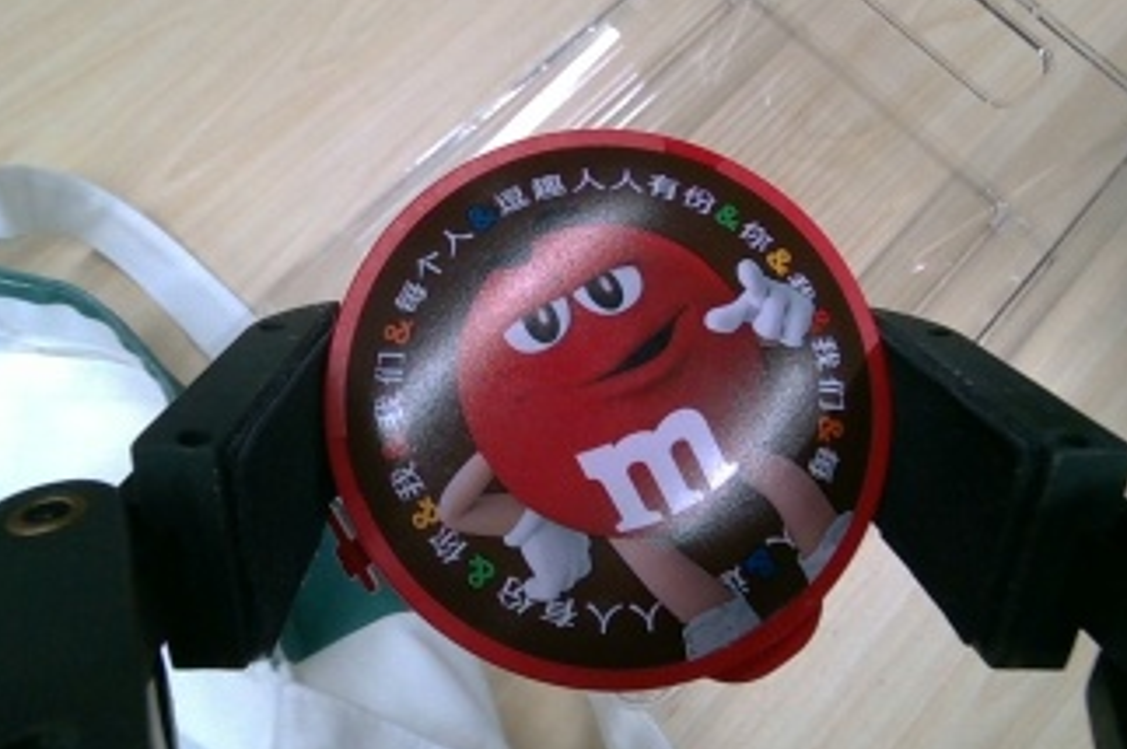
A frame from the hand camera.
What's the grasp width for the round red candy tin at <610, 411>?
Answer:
2.6 in.
